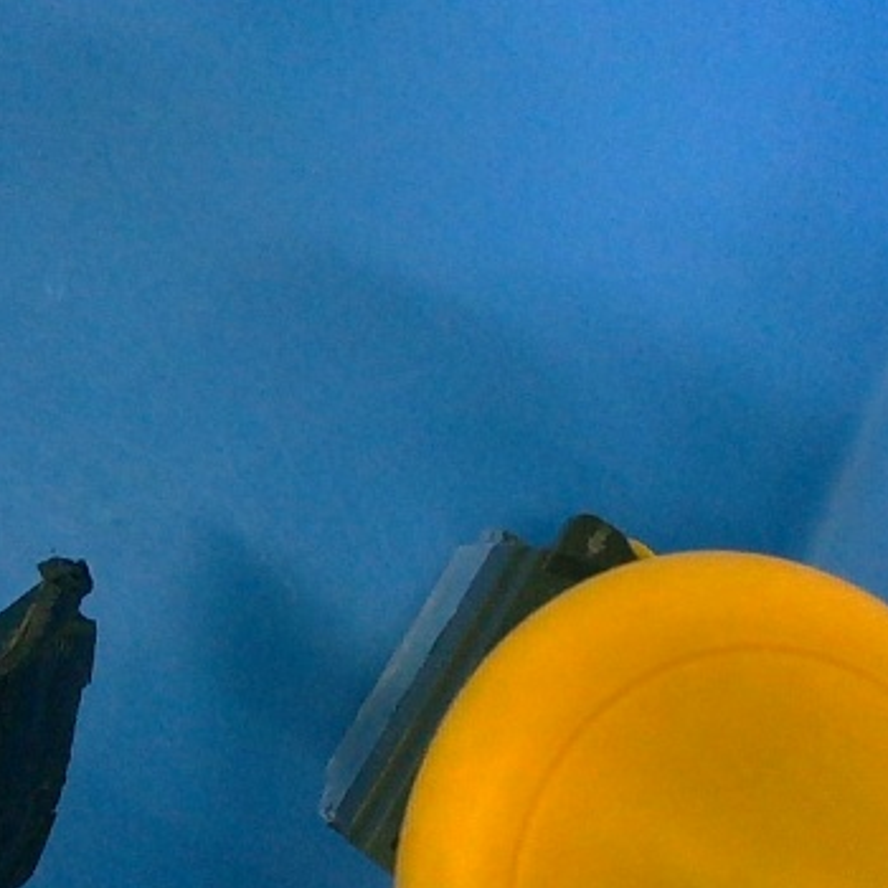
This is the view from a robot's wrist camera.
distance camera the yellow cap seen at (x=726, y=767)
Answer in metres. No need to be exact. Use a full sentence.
Measured from the camera, the yellow cap seen at (x=726, y=767) is 0.06m away.
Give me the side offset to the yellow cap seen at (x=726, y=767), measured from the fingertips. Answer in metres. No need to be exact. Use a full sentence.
The horizontal offset in the image from the tool tip to the yellow cap seen at (x=726, y=767) is 0.01m to the right.
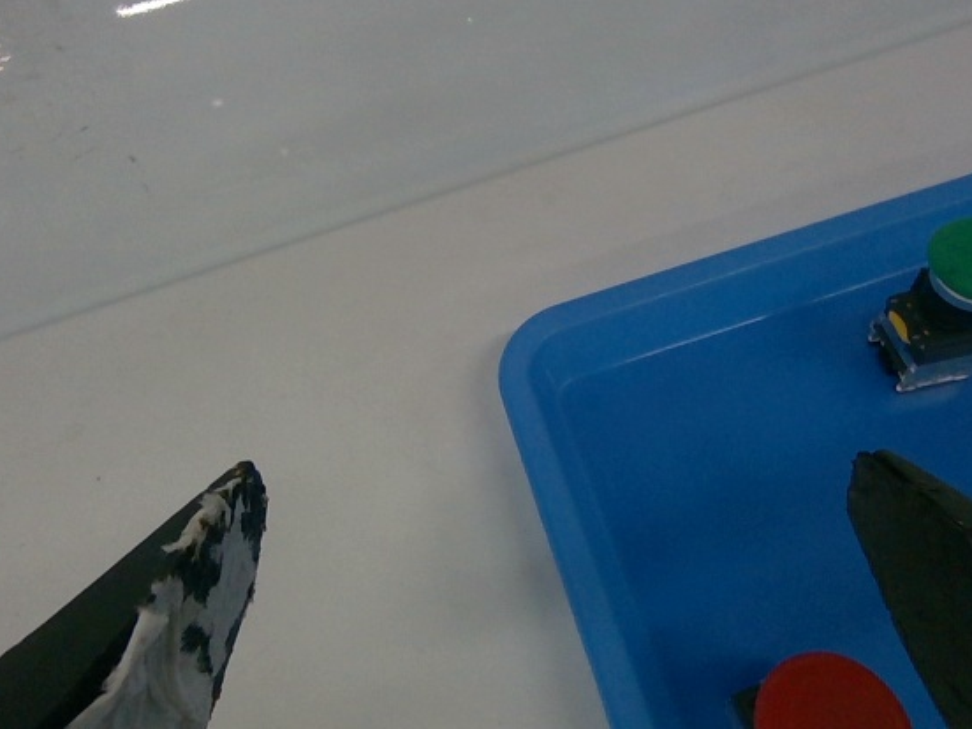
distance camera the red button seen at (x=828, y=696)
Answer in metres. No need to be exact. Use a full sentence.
Measured from the camera, the red button seen at (x=828, y=696) is 0.19m away.
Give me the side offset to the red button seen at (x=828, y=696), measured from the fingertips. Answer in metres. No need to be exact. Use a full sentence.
The horizontal offset in the image from the tool tip to the red button seen at (x=828, y=696) is 0.08m to the right.
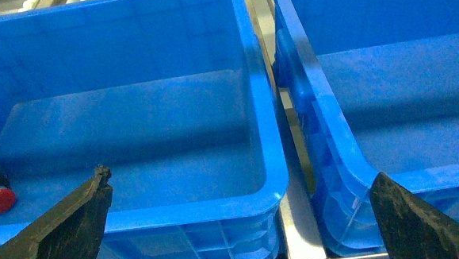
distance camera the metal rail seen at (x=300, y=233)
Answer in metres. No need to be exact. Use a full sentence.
Measured from the camera, the metal rail seen at (x=300, y=233) is 0.34m away.
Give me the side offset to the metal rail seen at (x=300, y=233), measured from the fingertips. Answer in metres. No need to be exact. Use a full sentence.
The horizontal offset in the image from the tool tip to the metal rail seen at (x=300, y=233) is 0.08m to the right.
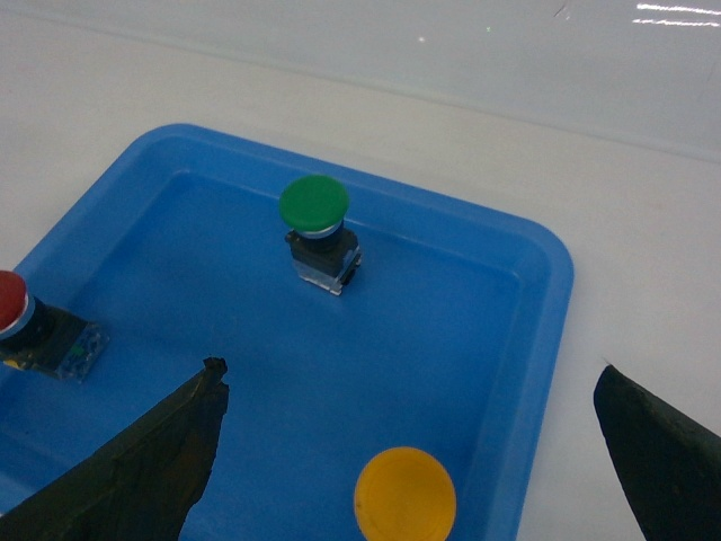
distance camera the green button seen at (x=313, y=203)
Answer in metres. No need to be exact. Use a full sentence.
Measured from the camera, the green button seen at (x=313, y=203) is 0.25m away.
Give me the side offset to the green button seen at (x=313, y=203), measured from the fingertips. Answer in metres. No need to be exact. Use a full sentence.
The horizontal offset in the image from the tool tip to the green button seen at (x=313, y=203) is 0.04m to the left.
